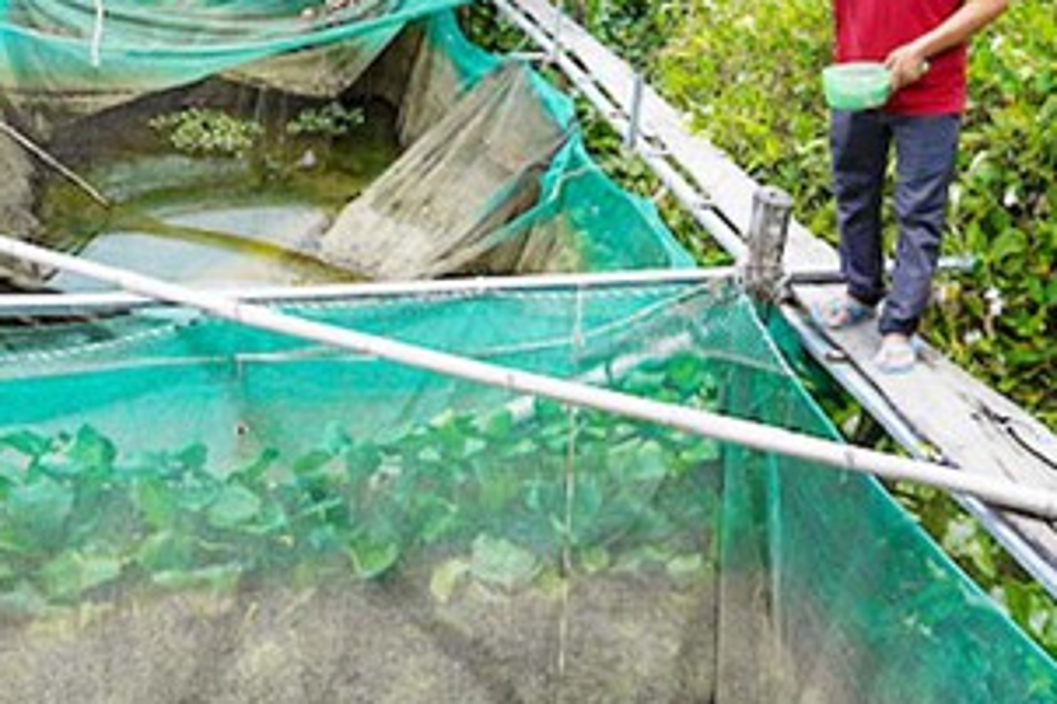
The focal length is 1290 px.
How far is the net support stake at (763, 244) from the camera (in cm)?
314.8
